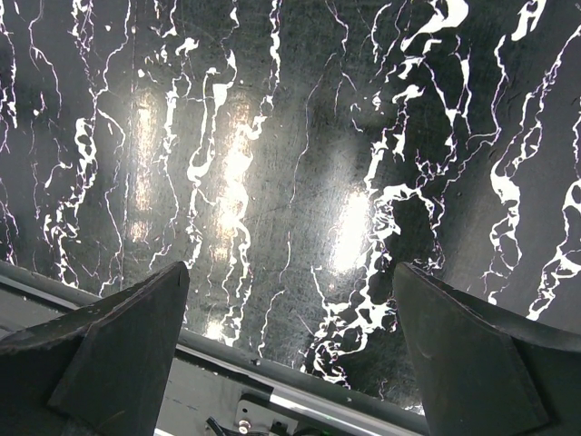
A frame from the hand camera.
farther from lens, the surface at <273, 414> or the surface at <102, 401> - The surface at <273, 414>.
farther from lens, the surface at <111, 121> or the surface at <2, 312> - The surface at <2, 312>.
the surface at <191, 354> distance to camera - 16.1 inches.
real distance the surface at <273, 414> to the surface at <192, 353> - 4.5 inches.
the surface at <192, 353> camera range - 16.1 inches.
